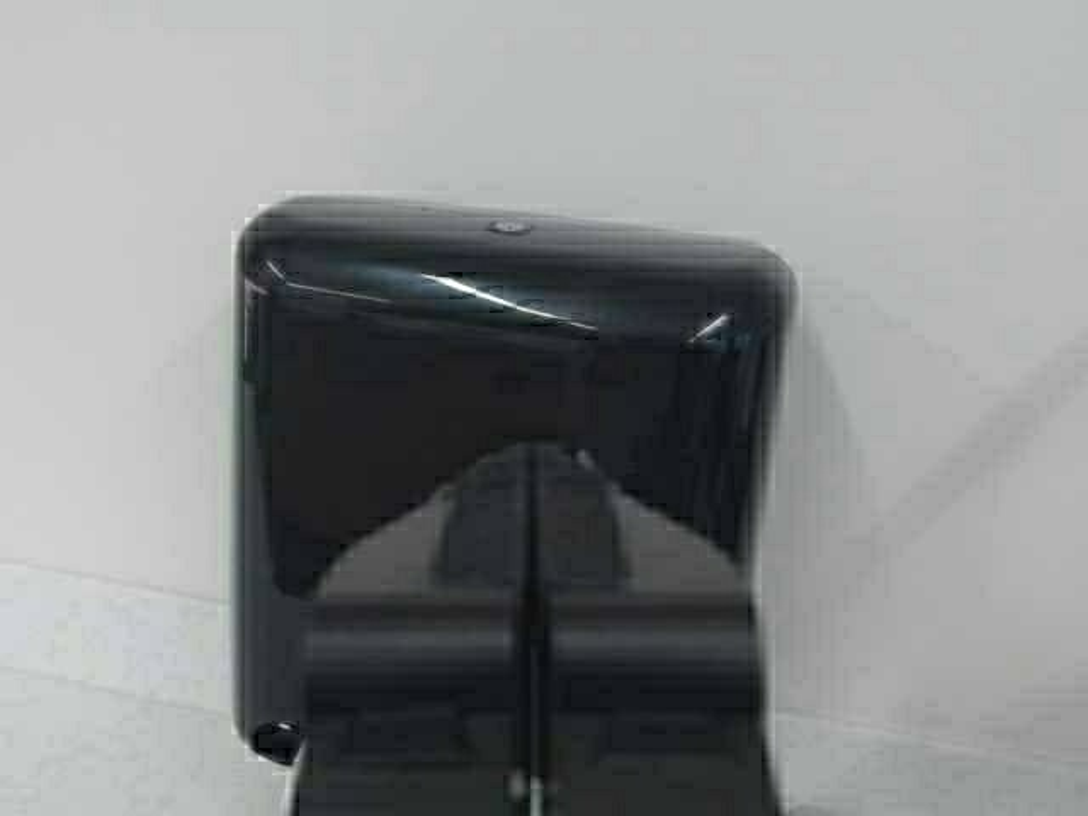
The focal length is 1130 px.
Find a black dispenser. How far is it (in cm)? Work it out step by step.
Pixel: (510, 339)
Endpoints: (235, 506), (755, 506)
Size in pixels = 755 - 235 = 520 px
True size ≈ 29.2 cm
Distance from the camera = focal length * true size / size in pixels = 1130 * 29.2 / 520 = 63.5 cm
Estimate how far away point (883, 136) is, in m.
0.657
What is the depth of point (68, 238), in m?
0.784
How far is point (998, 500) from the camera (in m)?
0.707
